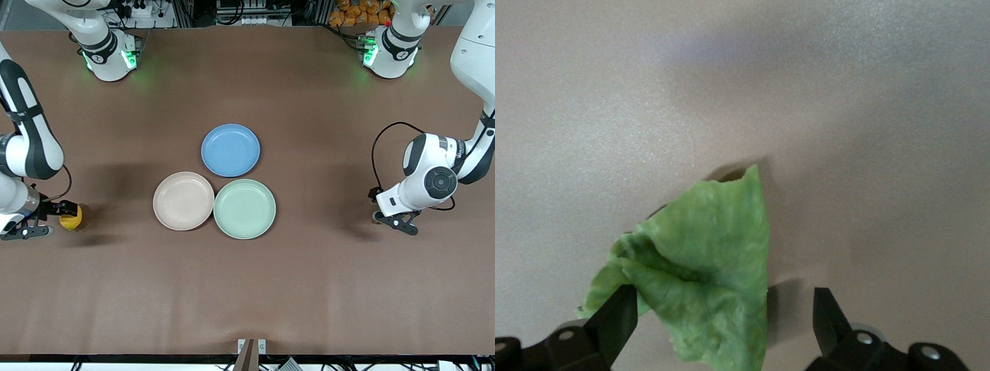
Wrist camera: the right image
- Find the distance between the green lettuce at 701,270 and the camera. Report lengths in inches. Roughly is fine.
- It's 6 inches away.
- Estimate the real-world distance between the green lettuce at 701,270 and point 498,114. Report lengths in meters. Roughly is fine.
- Around 0.12 meters, point to point.
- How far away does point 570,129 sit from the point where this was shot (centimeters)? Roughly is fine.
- I'd estimate 14 centimeters.
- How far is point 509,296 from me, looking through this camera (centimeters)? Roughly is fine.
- The camera is 16 centimeters from point 509,296.
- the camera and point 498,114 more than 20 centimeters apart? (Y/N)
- N.
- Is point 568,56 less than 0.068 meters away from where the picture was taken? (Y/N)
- N.
